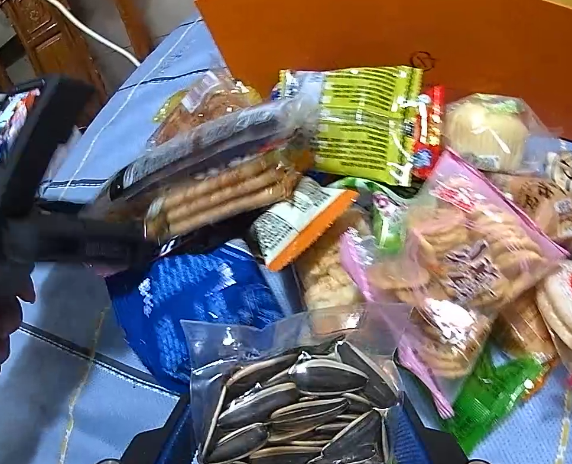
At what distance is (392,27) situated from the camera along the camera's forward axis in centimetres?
21.9

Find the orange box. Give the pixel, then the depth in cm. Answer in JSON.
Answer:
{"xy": [418, 15], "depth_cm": 20.2}

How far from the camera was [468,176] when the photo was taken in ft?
0.494

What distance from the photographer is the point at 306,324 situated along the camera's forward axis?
0.108m

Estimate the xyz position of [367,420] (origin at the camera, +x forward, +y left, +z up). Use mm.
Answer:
(89, -23, -51)

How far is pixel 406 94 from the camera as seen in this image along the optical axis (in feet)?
0.658

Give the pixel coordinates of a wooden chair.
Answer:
[52, 15]

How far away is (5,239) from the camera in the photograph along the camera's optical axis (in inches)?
5.30

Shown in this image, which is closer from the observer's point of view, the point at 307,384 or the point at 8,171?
the point at 307,384

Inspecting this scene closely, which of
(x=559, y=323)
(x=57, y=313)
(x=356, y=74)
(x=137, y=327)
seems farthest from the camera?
(x=57, y=313)

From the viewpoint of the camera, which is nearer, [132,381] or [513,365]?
[513,365]

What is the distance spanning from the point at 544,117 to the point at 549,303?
0.172 meters

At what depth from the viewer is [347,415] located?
89 mm

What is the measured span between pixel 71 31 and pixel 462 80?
0.714 m

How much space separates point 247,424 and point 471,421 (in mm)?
109

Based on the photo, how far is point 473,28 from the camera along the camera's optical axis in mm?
191

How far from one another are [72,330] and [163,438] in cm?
22.4

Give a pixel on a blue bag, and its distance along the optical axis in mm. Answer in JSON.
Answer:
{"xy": [192, 310], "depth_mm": 176}

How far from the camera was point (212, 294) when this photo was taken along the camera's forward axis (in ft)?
0.585

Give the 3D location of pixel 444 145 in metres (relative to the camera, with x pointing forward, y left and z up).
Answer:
(0.193, -0.090, 0.053)
